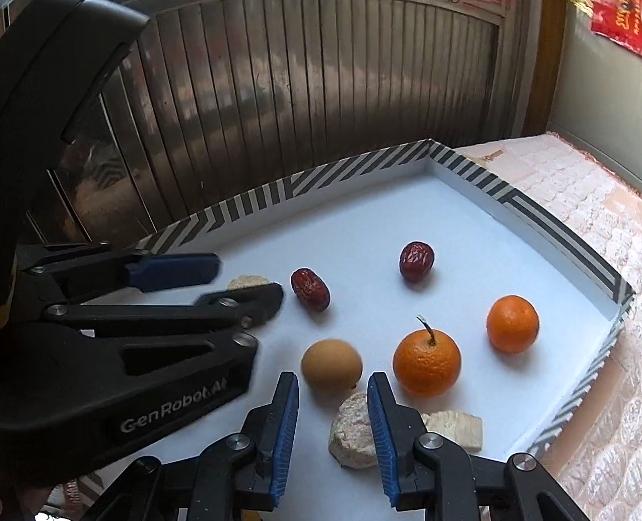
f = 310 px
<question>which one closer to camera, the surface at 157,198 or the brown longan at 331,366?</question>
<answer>The brown longan at 331,366.</answer>
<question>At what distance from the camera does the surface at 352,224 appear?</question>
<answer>23.1 centimeters.</answer>
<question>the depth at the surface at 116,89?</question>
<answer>21.3 centimeters.</answer>
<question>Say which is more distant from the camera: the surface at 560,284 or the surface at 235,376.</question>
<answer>The surface at 560,284.</answer>
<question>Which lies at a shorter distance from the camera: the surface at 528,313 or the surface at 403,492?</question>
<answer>The surface at 403,492.</answer>
